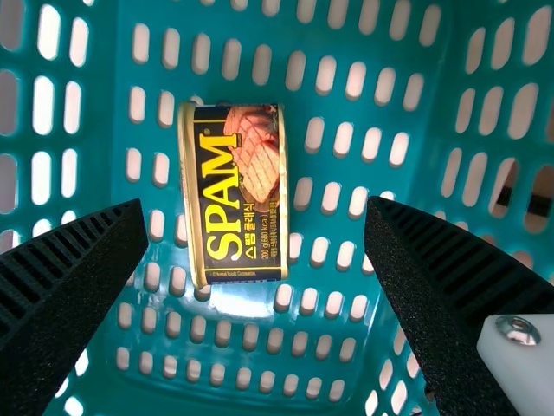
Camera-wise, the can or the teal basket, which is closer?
The can.
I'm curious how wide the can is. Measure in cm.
5.0 cm.
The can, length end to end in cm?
8.8 cm.
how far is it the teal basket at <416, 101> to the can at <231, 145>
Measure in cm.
11.9 cm.
